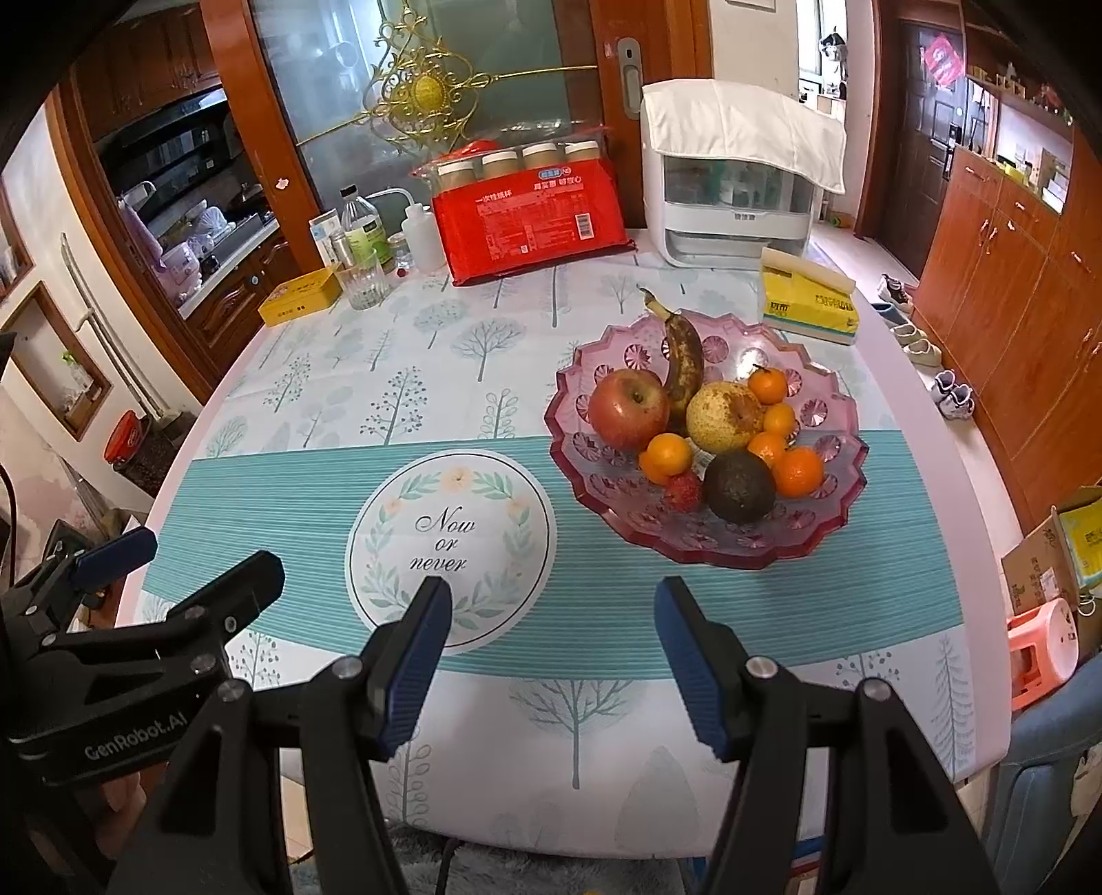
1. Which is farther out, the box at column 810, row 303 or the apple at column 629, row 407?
the box
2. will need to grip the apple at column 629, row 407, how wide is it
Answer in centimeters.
6.6 cm
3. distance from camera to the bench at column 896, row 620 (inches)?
10.0 in
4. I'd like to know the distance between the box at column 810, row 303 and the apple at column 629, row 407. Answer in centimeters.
32.5 cm
